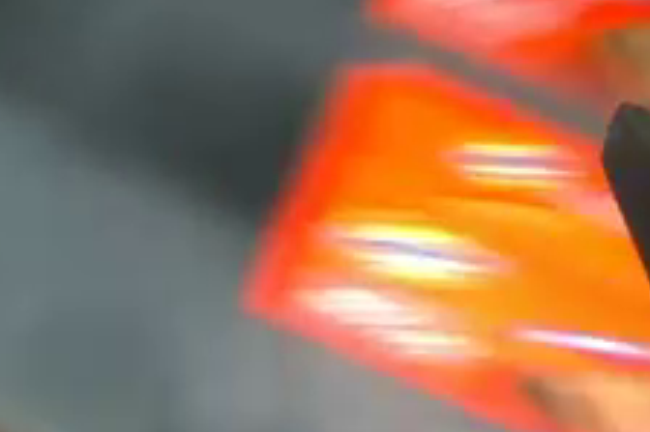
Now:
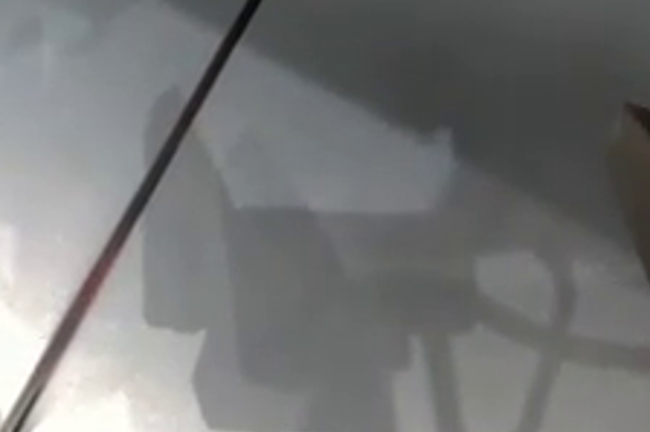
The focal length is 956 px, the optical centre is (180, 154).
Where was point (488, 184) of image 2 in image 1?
[108, 140]
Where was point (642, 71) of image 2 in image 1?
[212, 82]
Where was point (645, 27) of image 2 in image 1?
[215, 59]
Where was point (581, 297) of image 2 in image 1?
[165, 204]
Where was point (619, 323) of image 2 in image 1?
[189, 220]
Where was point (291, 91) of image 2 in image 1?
out of view
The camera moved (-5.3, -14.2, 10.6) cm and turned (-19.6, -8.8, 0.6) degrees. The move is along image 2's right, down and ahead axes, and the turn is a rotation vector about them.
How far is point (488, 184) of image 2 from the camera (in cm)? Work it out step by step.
In image 1: (108, 140)
Lens distortion: small
Corrected for the turn = (108, 140) rotated by (19.6, 8.8, -0.6) degrees = (255, -203)
Shift in y = -203 - 184 = -387 px
Pixels from centre = -203 - 154 = -357 px
Depth = (focal length × move down - pixels from centre × move ahead) / shift = (956 × (-14.2) - (-357) × 10.6) / (-387) = (-13575.2 - (-3784.2)) / (-387) = -9791 / (-387) = 25.3 cm
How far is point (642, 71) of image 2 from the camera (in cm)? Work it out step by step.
In image 1: (212, 82)
Lens distortion: small
Corrected for the turn = (212, 82) rotated by (19.6, 8.8, -0.6) degrees = (370, -276)
Shift in y = -276 - 71 = -347 px
Pixels from centre = -276 - 154 = -430 px
Depth = (focal length × move down - pixels from centre × move ahead) / shift = (956 × (-14.2) - (-430) × 10.6) / (-347) = (-13575.2 - (-4558)) / (-347) = -9017.2 / (-347) = 26.0 cm
